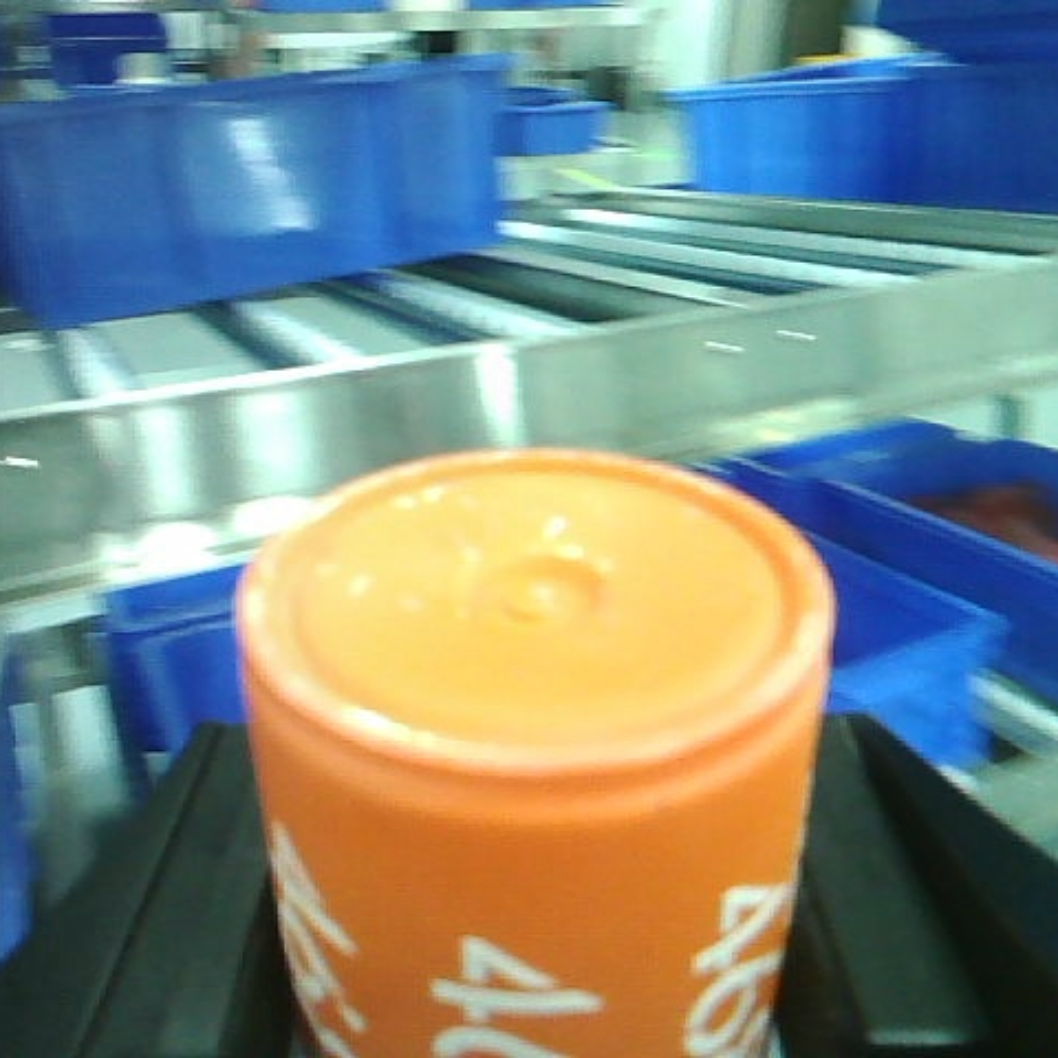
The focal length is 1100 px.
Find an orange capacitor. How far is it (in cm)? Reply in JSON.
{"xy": [534, 730], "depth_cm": 7.4}
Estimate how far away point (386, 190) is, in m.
1.020
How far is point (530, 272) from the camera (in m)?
1.001
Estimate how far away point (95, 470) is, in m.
0.584
